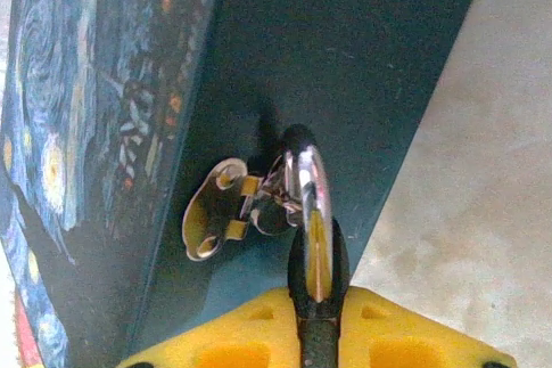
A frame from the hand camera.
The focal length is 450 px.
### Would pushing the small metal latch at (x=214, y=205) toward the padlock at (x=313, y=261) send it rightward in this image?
yes

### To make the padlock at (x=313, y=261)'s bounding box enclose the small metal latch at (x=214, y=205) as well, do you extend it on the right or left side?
left

